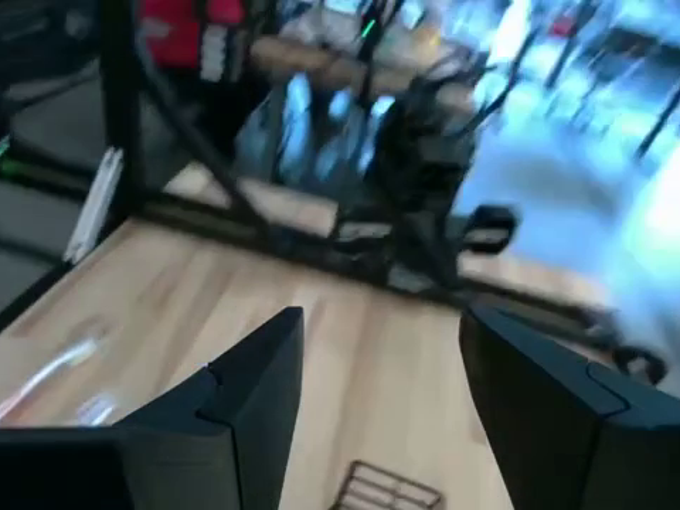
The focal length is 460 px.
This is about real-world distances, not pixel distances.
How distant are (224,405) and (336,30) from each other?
186.1cm

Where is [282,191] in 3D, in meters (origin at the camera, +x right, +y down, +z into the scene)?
(-0.099, -0.109, 0.800)

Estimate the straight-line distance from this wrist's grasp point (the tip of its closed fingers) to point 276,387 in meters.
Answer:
0.038

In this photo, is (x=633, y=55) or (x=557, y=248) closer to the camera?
(x=557, y=248)

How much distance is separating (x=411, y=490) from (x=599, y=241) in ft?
8.344

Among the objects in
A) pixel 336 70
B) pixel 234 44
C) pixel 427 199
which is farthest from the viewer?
pixel 234 44

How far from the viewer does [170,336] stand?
52.8 cm

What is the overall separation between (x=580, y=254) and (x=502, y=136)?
1406 millimetres

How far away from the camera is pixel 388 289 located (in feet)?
2.157

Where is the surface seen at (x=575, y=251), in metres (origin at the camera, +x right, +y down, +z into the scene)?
(1.254, -0.019, 2.428)

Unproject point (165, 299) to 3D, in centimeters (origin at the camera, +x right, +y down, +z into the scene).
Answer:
(-21.5, 5.5, 57.0)

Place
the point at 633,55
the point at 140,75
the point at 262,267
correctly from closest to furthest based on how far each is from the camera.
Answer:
1. the point at 140,75
2. the point at 262,267
3. the point at 633,55

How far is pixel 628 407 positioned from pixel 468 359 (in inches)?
1.69

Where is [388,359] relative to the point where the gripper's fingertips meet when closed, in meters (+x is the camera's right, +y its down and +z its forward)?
(0.047, 0.109, 0.456)

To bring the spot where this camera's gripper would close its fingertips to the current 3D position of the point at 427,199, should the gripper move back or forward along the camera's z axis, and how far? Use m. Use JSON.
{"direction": "forward", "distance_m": 0.311}

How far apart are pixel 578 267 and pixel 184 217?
2188 millimetres

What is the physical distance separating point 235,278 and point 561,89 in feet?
13.449

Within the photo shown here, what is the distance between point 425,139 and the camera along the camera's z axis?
43.2 centimetres

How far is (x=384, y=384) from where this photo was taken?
53.3 centimetres

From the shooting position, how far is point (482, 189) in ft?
9.084

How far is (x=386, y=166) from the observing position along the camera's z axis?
17.17 inches

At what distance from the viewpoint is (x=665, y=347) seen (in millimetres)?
1960

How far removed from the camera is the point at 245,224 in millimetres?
694

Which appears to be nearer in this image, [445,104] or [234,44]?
[445,104]

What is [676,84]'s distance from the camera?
3637 millimetres

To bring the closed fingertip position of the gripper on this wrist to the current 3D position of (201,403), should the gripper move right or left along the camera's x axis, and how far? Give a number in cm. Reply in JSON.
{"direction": "left", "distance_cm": 3.1}

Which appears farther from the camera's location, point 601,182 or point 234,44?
point 601,182
